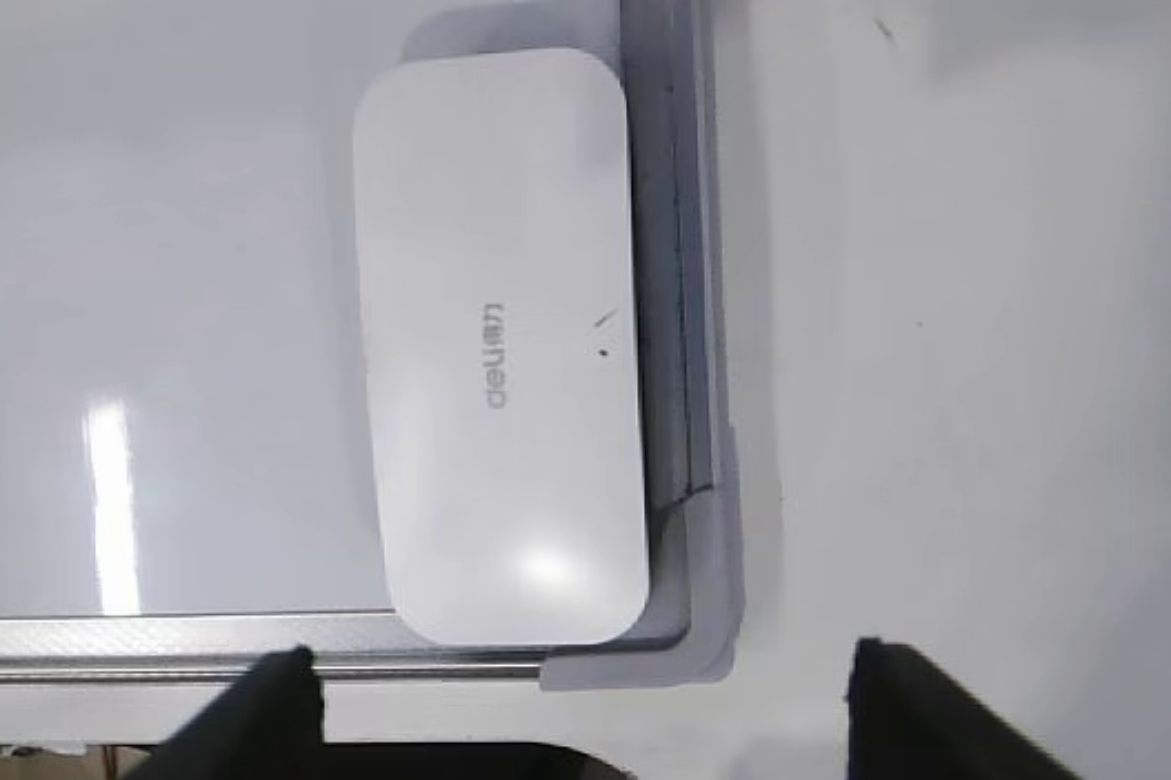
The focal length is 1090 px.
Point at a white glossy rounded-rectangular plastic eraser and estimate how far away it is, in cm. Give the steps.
Location: (487, 156)
Edges: (486, 57), (514, 645)
Apparent span = √((514 − 486)² + (645 − 57)²) = 589 px
Physical span ≈ 13.0 cm
Distance from the camera = focal length × physical span / apparent span = 1090 × 13.0 / 589 = 24.1 cm
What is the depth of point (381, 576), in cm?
28.1
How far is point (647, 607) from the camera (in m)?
0.265
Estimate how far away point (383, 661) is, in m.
0.284
